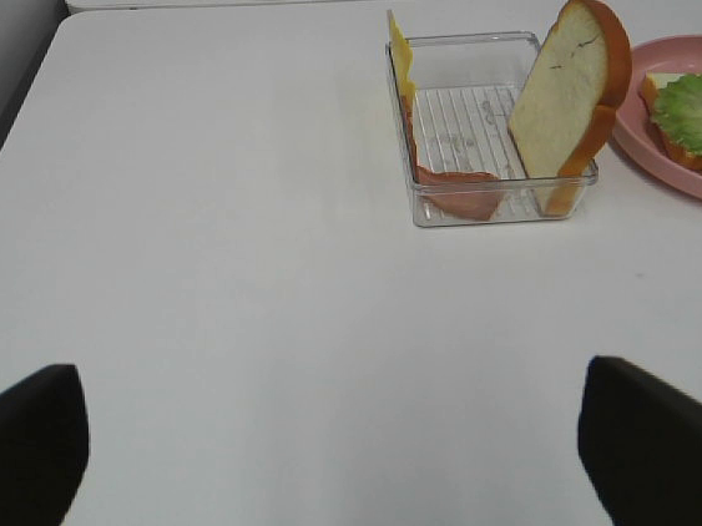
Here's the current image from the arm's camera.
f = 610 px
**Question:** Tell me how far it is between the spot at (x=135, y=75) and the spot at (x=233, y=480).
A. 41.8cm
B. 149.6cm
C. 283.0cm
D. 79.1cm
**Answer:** A

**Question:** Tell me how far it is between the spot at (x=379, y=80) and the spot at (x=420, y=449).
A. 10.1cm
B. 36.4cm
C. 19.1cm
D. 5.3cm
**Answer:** B

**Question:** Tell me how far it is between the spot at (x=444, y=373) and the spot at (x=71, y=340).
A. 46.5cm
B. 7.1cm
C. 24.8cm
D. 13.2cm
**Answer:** C

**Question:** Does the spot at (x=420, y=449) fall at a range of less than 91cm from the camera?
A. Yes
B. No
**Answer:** A

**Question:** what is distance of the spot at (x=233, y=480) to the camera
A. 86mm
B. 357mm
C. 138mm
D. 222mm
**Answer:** B

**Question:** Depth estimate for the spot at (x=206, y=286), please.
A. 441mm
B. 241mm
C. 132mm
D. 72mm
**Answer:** A

